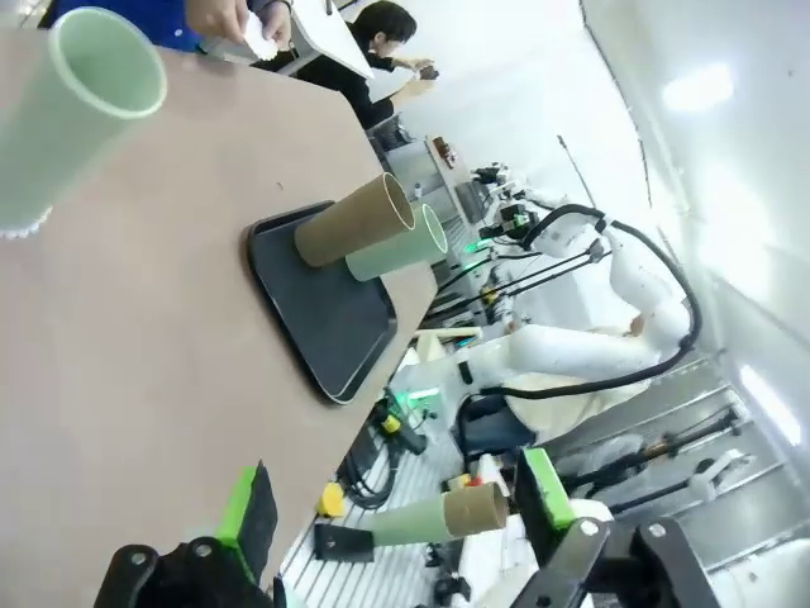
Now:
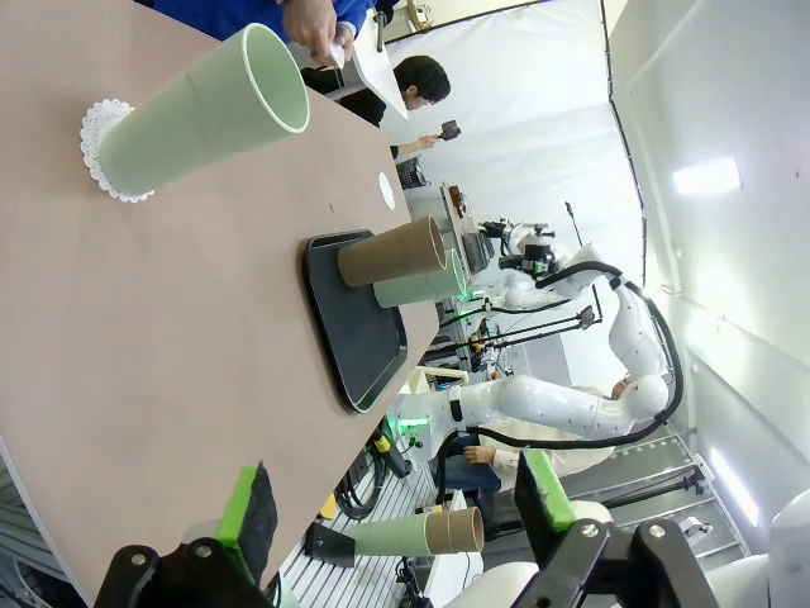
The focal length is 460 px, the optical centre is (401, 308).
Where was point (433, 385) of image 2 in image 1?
[451, 346]
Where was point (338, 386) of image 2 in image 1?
[311, 381]
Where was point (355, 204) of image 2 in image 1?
[312, 176]
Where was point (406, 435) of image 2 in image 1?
[418, 408]
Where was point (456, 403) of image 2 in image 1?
[464, 366]
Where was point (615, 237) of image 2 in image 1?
[614, 164]
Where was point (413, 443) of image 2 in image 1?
[426, 416]
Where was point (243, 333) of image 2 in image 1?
[178, 348]
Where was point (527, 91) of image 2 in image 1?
[497, 30]
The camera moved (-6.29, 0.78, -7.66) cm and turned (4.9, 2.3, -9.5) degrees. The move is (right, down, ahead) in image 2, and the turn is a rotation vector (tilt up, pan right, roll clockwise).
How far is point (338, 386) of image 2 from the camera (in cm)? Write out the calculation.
In image 1: (311, 381)
Lens distortion: small
Without the rotation = (311, 381) rotated by (-4.9, -2.3, 9.5) degrees = (276, 405)
Disparity in x = 276 - 338 = -62 px
Pixels from centre = 276 - 401 = -125 px
Depth = (focal length * move right - pixels from centre * move ahead) / disparity = (460 * (-6.29) - (-125) * (-7.66)) / (-62) = (-2893.4 - 957.5) / (-62) = -3850.9 / (-62) = 62.1 cm
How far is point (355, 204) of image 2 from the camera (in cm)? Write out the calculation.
In image 1: (312, 176)
Lens distortion: small
Without the rotation = (312, 176) rotated by (-4.9, -2.3, 9.5) degrees = (314, 203)
Disparity in x = 314 - 355 = -41 px
Pixels from centre = 314 - 401 = -87 px
Depth = (focal length * move right - pixels from centre * move ahead) / disparity = (460 * (-6.29) - (-87) * (-7.66)) / (-41) = (-2893.4 - 666.42) / (-41) = -3559.82 / (-41) = 86.8 cm
